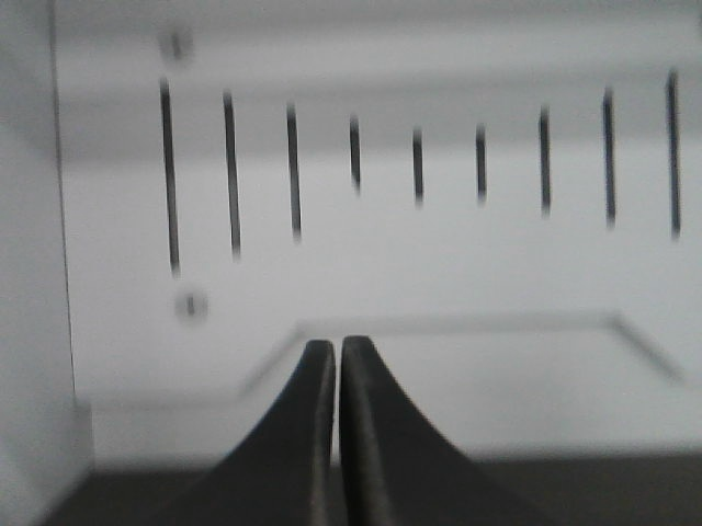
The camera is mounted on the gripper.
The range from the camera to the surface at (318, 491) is 6.6 cm.
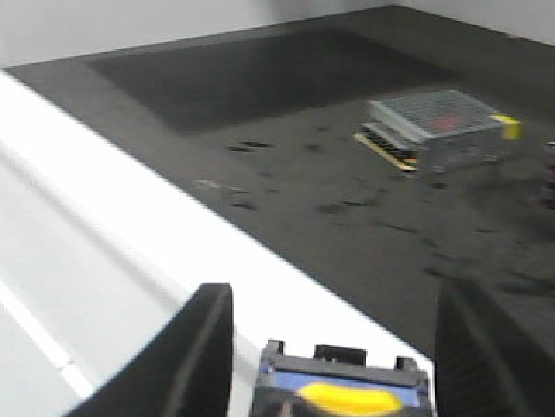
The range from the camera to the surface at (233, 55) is 93.7 cm.
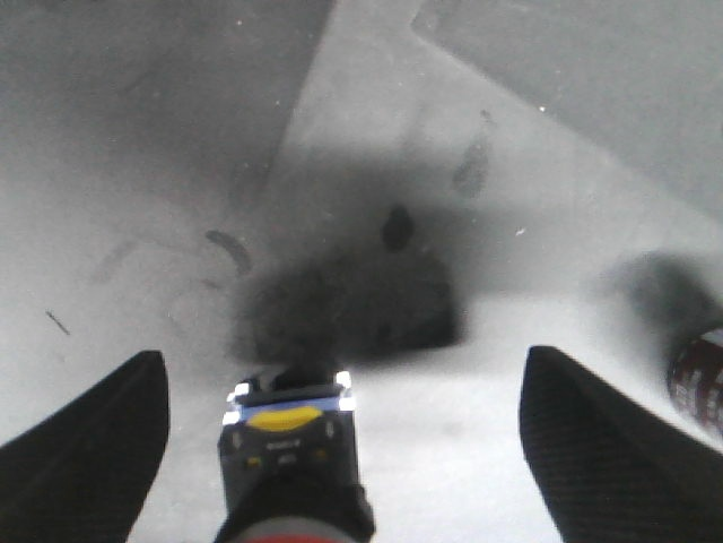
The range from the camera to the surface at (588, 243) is 15.4 cm.
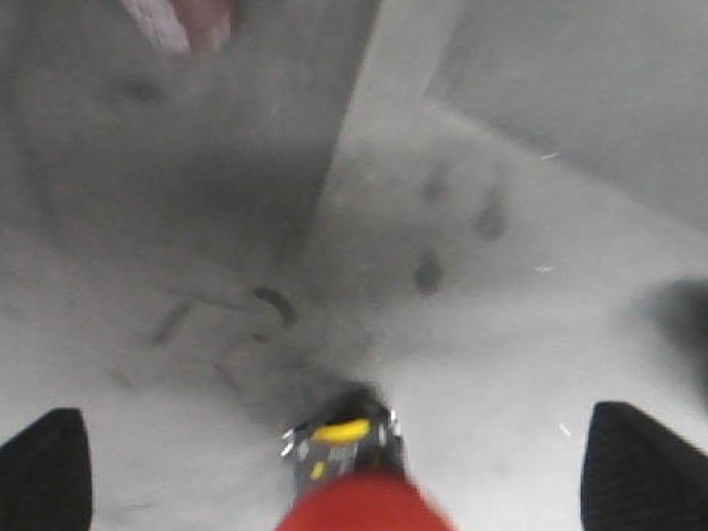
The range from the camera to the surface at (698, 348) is 21.6 cm.
